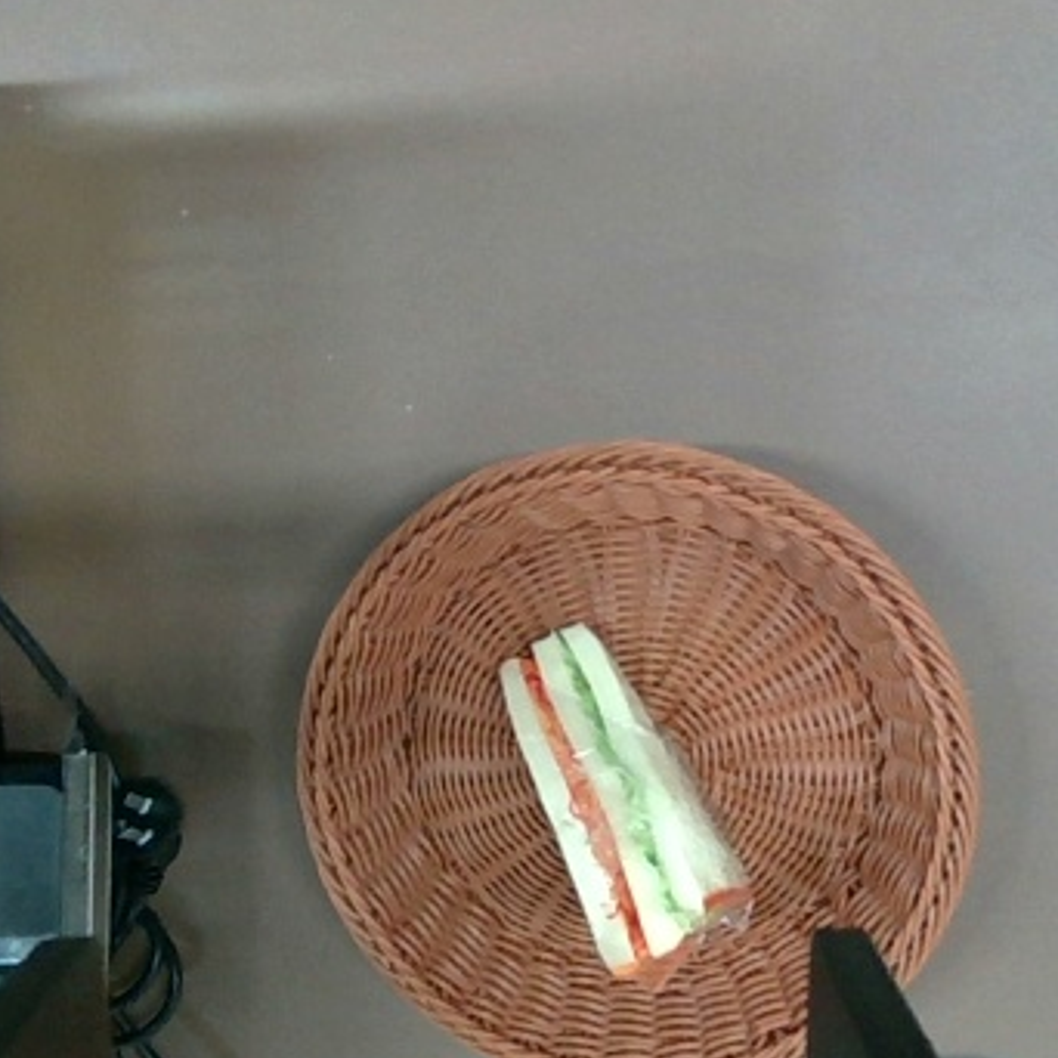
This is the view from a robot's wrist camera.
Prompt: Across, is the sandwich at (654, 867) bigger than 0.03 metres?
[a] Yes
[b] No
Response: a

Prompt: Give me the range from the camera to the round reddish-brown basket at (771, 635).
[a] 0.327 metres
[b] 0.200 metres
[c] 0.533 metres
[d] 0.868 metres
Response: c

